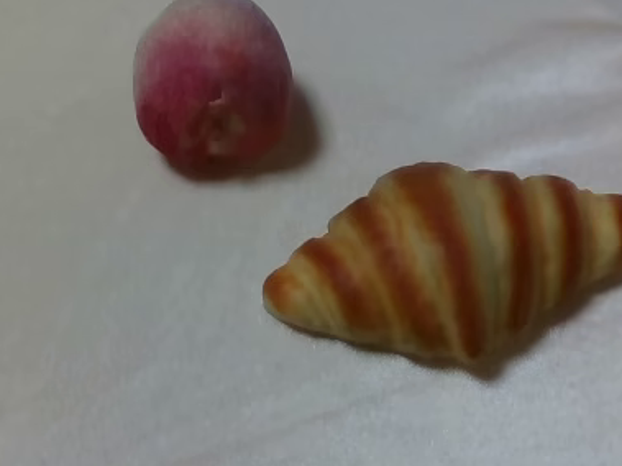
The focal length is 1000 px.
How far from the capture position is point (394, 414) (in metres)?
0.38

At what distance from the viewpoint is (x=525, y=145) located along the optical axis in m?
0.46

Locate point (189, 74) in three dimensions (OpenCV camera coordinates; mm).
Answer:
(-48, -63, 392)

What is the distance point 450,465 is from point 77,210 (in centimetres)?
18.6

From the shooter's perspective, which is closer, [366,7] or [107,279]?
[107,279]

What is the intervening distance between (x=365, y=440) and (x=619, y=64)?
227mm

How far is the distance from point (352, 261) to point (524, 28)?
18.0 centimetres

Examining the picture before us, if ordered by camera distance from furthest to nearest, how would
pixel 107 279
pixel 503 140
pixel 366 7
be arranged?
1. pixel 366 7
2. pixel 503 140
3. pixel 107 279

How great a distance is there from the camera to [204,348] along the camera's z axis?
1.290ft

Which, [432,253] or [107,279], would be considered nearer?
[432,253]

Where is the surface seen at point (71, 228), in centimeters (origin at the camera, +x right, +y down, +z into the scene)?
(-10.2, -0.2, 41.9)

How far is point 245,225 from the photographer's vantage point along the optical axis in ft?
1.39

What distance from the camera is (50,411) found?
37.6 cm

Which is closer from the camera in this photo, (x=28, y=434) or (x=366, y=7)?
(x=28, y=434)

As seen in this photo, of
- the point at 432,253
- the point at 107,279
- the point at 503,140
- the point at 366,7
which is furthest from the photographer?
the point at 366,7

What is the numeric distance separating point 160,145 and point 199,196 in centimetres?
3.0

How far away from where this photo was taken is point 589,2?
0.50 m

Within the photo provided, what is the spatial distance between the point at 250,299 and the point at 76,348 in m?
0.07

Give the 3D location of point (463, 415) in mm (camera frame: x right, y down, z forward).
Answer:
(58, 69, 385)

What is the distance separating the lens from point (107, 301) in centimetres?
40.2

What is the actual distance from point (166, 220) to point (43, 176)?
0.196 feet

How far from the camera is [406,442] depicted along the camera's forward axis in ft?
1.24

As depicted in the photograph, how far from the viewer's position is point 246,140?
0.42 m
